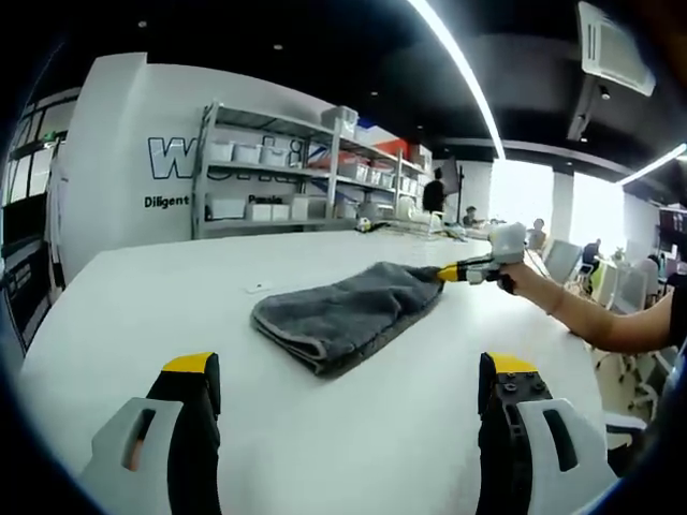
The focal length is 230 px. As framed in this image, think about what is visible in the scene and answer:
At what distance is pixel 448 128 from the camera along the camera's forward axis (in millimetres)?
4101

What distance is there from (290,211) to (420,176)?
12.612 ft

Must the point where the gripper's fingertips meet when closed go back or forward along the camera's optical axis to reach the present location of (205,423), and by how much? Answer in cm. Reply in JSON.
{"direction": "back", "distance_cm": 6.7}

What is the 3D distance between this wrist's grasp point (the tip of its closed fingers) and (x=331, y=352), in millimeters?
91

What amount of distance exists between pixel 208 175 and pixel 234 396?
2599 millimetres

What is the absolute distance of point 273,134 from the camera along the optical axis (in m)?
2.531

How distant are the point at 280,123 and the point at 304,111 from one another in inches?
33.94

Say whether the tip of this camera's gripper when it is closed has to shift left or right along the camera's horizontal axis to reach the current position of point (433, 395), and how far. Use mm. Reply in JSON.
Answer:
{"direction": "right", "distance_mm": 85}

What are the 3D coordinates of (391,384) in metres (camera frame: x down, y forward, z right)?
(0.127, 0.197, 0.043)

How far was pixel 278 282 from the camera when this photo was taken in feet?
1.465

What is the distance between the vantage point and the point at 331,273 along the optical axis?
54.3cm

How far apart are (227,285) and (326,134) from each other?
2726 millimetres

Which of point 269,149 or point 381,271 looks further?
point 269,149

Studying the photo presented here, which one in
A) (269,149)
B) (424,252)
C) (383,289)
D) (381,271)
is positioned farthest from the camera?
(269,149)

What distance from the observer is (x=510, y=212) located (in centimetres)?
487.2

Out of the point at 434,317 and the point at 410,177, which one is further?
the point at 410,177

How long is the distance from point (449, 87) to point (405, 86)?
700 millimetres

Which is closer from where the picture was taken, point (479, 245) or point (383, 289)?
point (383, 289)

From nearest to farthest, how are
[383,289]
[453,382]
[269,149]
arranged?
[453,382], [383,289], [269,149]

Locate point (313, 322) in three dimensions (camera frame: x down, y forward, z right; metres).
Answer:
(0.078, 0.261, -0.040)

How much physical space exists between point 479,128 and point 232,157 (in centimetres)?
475.7

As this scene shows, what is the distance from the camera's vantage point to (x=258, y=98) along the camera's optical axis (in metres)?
2.222

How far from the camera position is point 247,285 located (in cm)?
41.4

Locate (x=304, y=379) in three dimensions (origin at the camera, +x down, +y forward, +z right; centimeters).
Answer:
(12.0, 19.6, -4.2)

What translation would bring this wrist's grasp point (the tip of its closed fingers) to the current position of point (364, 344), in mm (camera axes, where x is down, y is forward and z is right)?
(51, 122, 22)

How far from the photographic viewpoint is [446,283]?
525 mm

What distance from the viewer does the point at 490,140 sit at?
416.8 centimetres
